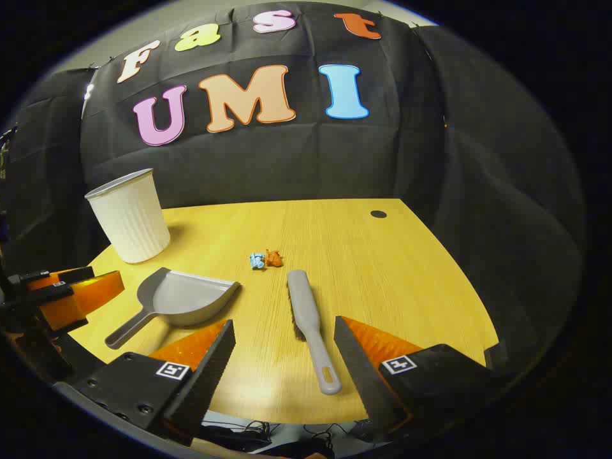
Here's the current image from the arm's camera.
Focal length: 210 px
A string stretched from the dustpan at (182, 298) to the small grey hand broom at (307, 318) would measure 29.9 cm.
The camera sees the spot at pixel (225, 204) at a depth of 92.0 cm.
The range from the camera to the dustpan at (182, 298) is 37.5 cm.
